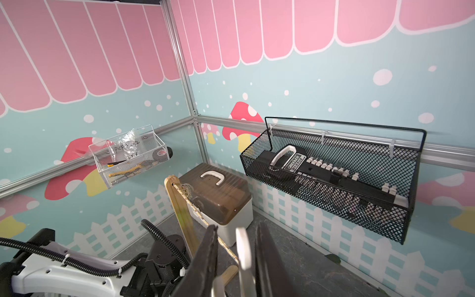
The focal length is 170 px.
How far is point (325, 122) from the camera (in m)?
0.47
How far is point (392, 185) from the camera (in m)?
0.37
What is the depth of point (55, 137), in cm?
61.2
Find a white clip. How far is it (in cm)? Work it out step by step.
Position in the image: (393, 141)
Endpoints: (390, 157), (392, 139)
Span in the image = sqrt((392 - 390)**2 + (157 - 139)**2) = 18 px
Physical span ~ 3.7 cm
Depth = focal length * physical span / span in the image = 170 * 3.7 / 18 = 34.9 cm
